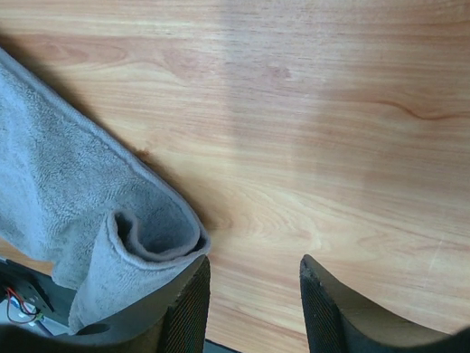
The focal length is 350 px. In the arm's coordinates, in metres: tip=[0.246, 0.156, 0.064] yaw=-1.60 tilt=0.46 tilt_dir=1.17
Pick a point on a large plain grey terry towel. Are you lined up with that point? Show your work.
Large plain grey terry towel: pixel (60, 189)
Where the gripper would land: (296, 197)
Offset right in the picture ~ -0.163 m
Offset up in the picture ~ -0.030 m, after correcting for the viewing angle (in raw pixels, the point is above the landing spot)
Picture right, in the arm's axes = (cos(yaw), sin(yaw)) = (cos(-1.60), sin(-1.60)) = (-0.029, -1.000)
Picture up, in the arm's axes = (-sin(yaw), cos(yaw)) = (1.000, -0.029)
Move = offset right * picture right + offset up * picture up = -0.163 * (-0.029, -1.000) + (-0.030) * (1.000, -0.029) = (-0.025, 0.164) m
Goal = tip + move = (0.246, 0.156) + (-0.025, 0.164) = (0.221, 0.320) m
Length of the move = sqrt((-0.025)**2 + 0.164**2) = 0.166 m
Lined up (within 0.02 m)? 0.166 >= 0.02, so no
